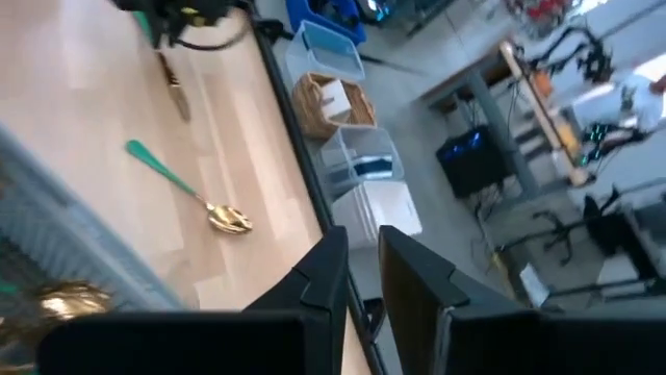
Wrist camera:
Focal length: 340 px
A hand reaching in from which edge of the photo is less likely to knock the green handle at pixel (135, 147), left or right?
right
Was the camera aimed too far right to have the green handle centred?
yes
